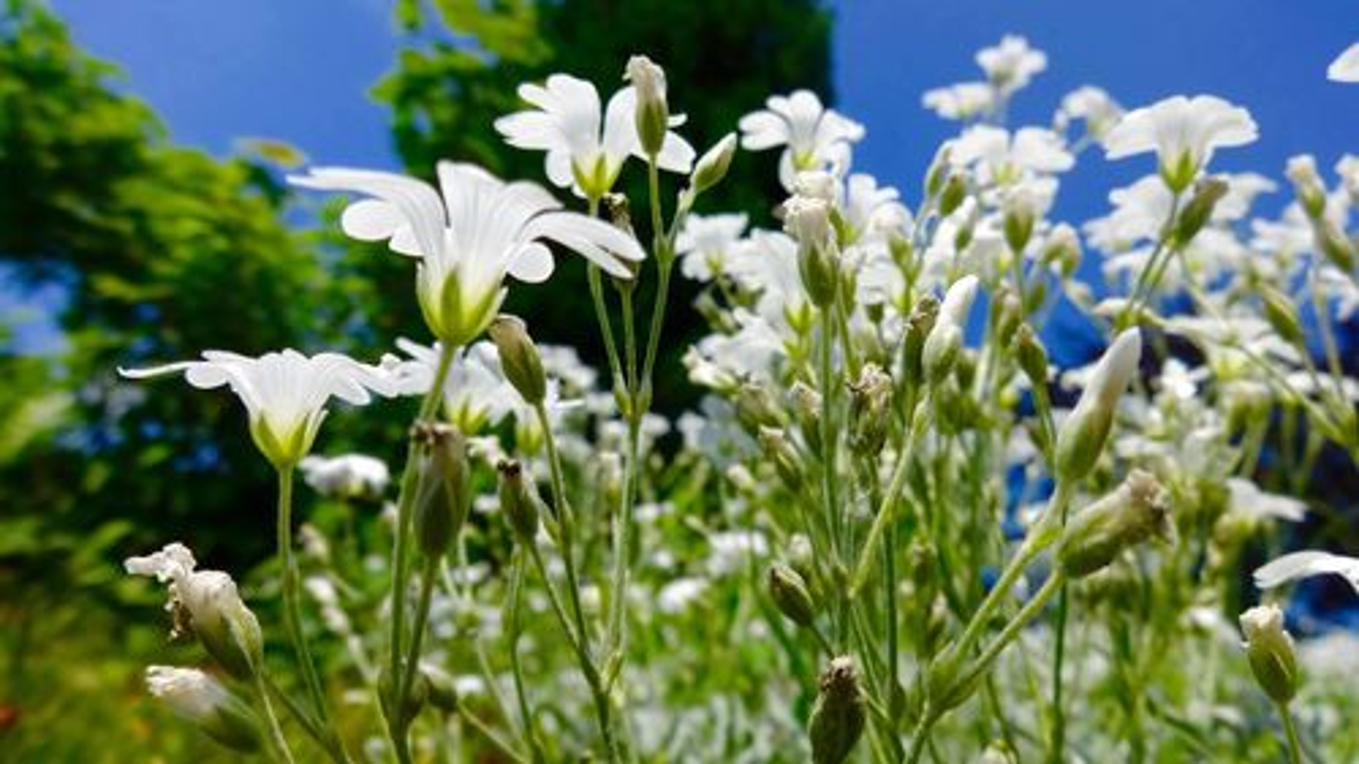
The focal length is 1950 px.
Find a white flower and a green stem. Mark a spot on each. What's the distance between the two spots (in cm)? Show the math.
White flower: pixel (471, 237), depth ≈ 13.5 cm
Green stem: pixel (403, 542), depth ≈ 12.2 cm
Difference across the image ≈ 2.0 cm
Depth difference = 13.5 - 12.2 = 1.3 cm
Total distance = sqrt(difference across the image^2 + depth difference^2) = sqrt(2.0^2 + 1.3^2) = 2.4 cm
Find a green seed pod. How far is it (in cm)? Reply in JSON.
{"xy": [441, 488], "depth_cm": 12.3}
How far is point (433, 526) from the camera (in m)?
0.12
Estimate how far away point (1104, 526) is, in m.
0.13
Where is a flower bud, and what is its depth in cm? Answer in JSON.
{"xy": [1096, 409], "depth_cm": 13.6}
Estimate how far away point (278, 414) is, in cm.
14.3
